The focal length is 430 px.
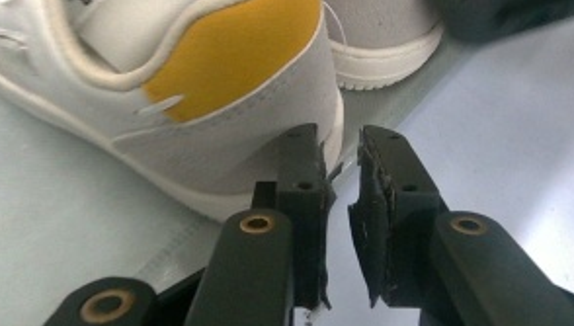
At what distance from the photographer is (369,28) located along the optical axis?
0.146m

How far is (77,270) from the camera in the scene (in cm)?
13.7

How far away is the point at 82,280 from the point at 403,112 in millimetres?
124

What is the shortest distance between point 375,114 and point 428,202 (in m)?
0.090

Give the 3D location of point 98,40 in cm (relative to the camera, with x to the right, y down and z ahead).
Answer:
(-4.6, -3.0, 10.7)

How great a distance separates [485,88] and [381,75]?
4.4cm

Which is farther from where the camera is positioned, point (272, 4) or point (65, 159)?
point (65, 159)

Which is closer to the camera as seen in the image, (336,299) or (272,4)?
(272,4)

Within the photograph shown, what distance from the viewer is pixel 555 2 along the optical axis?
5.30 inches

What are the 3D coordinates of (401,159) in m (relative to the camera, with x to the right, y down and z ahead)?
(0.024, -0.001, 0.087)

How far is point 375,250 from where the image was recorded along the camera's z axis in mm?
83

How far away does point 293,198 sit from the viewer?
0.251 ft

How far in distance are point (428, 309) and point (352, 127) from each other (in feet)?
0.306

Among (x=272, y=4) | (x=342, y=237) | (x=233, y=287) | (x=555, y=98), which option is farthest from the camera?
(x=555, y=98)

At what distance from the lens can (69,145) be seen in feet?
0.516

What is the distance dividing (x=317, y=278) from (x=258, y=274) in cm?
2.4

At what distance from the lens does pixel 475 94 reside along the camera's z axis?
164mm

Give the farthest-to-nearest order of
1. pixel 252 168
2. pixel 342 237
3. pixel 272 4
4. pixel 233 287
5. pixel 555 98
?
1. pixel 555 98
2. pixel 342 237
3. pixel 252 168
4. pixel 272 4
5. pixel 233 287

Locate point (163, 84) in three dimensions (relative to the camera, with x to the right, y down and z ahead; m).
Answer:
(-0.027, -0.017, 0.096)

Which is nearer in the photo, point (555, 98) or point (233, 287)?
point (233, 287)

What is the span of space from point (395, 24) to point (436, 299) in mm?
105

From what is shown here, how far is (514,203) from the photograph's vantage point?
143 mm

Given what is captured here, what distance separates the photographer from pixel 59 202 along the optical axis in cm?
14.8
